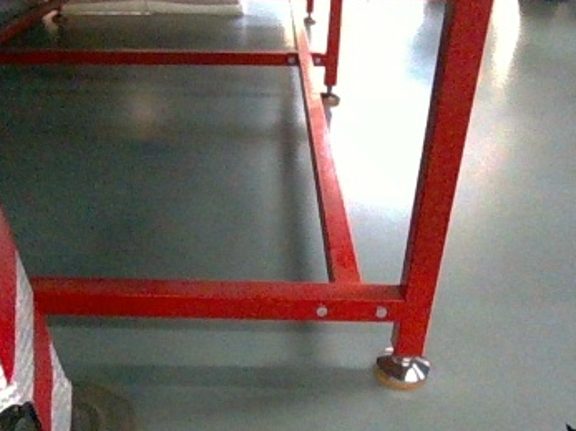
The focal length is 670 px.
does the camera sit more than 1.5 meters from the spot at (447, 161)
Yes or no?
no

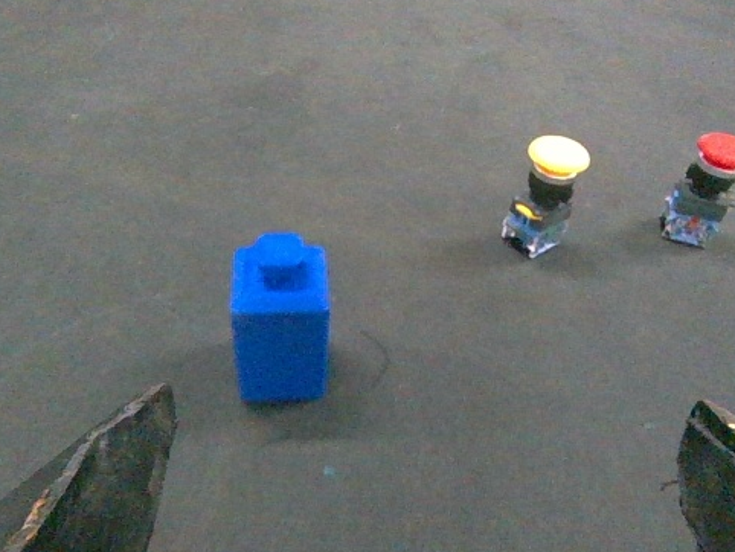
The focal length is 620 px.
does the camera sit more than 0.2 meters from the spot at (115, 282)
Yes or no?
yes

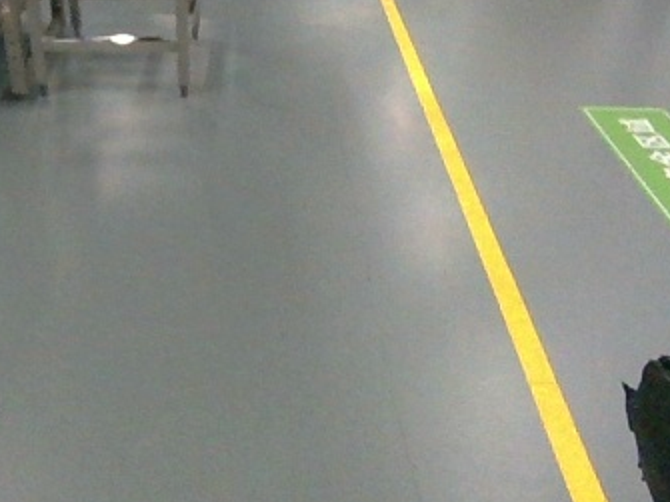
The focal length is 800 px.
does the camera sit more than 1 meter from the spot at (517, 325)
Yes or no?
yes

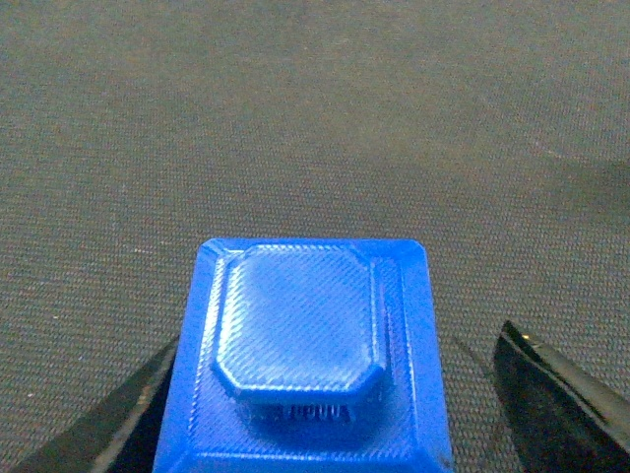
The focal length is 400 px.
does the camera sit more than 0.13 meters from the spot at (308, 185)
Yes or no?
yes

